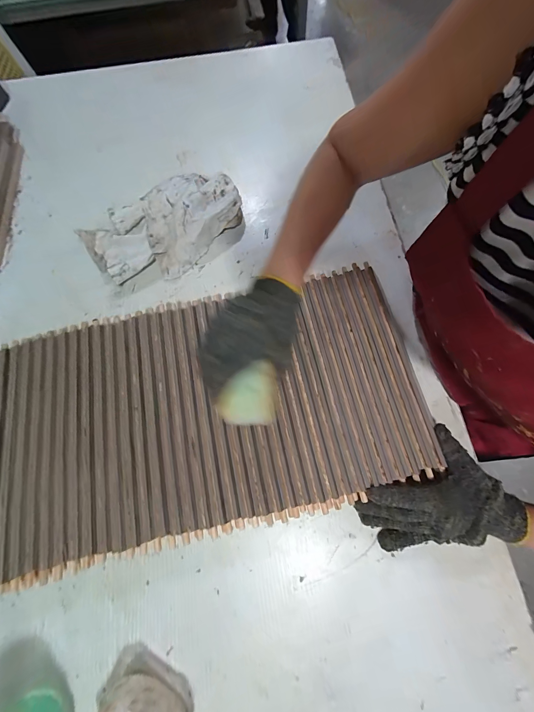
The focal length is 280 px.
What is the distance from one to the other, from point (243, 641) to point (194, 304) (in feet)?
1.426

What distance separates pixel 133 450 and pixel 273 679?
0.312m

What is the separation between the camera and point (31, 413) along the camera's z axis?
1.324 feet

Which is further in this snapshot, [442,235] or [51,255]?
[51,255]

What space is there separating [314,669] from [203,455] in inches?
10.88

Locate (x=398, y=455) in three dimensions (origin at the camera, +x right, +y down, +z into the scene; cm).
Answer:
(16.7, 12.0, 35.6)

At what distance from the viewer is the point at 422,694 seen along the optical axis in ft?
1.129

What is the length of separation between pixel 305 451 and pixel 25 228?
64.6 cm

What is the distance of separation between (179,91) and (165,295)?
59.6 cm

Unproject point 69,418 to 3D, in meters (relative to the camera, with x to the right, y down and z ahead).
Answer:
(-0.267, 0.081, 0.399)

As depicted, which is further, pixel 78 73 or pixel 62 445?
pixel 78 73

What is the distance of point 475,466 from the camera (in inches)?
13.27

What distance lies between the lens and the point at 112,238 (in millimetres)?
461

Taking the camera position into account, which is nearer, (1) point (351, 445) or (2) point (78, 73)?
(1) point (351, 445)

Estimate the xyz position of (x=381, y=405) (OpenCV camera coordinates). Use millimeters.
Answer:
(154, 62, 373)

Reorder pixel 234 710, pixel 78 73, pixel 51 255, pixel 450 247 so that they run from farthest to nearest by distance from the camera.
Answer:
pixel 78 73
pixel 51 255
pixel 234 710
pixel 450 247

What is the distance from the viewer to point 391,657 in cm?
35.8

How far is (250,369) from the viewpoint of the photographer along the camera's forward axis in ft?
0.986

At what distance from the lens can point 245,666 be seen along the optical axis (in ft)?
1.191

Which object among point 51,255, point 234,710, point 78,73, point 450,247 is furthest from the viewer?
point 78,73

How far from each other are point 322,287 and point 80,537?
17.46 inches

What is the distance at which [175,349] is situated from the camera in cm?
40.9

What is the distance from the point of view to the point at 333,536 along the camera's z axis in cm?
38.5
